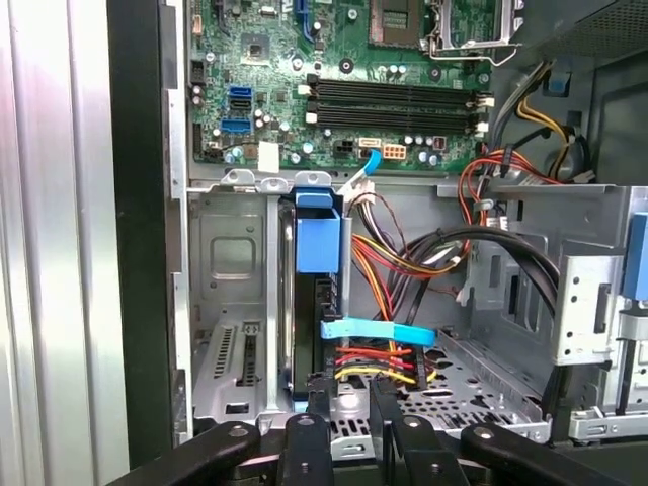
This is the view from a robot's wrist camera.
Question: How much distance separates the camera from the motherboard at pixel (335,60)?
Answer: 31.8 cm or so.

Question: Which sits in front relative to the camera, point (518,81) or point (571,400)?
Answer: Point (571,400) is nearer the lens.

Question: From where this photo was taken, how far away is the disk at pixel (304,314)?
Answer: Close to 20.1 cm.

Question: I'm wondering how far the motherboard at pixel (335,60) is from the disk at pixel (304,314).
Answer: Somewhere around 21.8 cm.

Question: which is deeper point (439,362) or point (579,355)
Answer: Probably point (439,362).

Question: Need to know how much deeper point (611,55) is than point (324,429).
Answer: Roughly 20.5 cm farther from the camera.

